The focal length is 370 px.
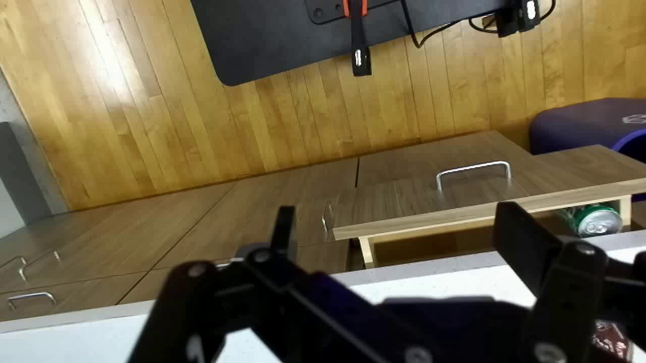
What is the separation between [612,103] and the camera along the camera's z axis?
3.532 ft

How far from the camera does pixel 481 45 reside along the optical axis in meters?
1.151

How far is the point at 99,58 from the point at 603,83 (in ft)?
5.497

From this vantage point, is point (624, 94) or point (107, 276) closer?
point (107, 276)

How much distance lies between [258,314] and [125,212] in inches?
55.02

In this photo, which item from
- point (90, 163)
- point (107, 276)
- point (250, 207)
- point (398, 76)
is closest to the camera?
point (107, 276)

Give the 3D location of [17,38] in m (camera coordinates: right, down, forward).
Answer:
(-1.094, -0.510, 1.319)

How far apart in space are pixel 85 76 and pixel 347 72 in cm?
95.3

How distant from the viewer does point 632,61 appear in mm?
1115

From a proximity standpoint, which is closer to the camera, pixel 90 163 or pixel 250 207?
pixel 250 207

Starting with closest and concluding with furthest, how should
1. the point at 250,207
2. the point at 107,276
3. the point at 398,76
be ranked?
the point at 107,276 < the point at 250,207 < the point at 398,76

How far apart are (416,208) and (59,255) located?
3.352 feet

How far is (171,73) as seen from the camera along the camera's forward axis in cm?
130.3

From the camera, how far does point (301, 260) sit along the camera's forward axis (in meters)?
0.687

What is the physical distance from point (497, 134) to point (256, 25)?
2.794ft

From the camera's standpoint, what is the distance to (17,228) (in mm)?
1441

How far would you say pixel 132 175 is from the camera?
4.800ft

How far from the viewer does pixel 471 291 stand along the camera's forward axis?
494 mm

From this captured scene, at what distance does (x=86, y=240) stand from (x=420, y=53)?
1.189 metres

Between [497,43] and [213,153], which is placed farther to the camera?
[213,153]

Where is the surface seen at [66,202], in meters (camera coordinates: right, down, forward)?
(-1.074, 0.088, 1.538)

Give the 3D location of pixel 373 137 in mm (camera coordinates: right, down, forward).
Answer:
(165, -154, 1284)

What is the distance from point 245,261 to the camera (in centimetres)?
11.4
